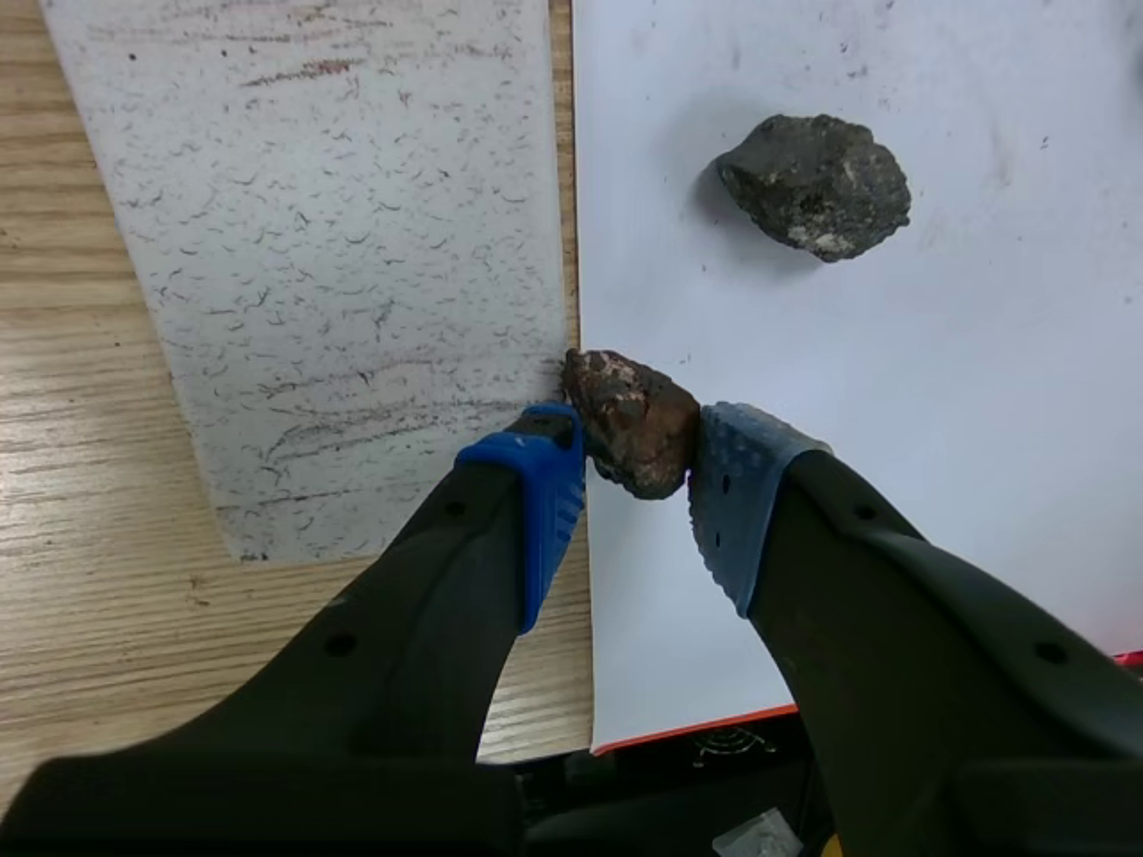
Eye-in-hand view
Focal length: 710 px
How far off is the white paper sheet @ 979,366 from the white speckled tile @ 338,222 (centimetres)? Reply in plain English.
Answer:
Estimated: 12 centimetres.
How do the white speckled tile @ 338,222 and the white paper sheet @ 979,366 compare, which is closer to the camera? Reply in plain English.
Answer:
The white speckled tile is in front.
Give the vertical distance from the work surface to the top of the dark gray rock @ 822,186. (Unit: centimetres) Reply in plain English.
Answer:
It reaches 2 centimetres.
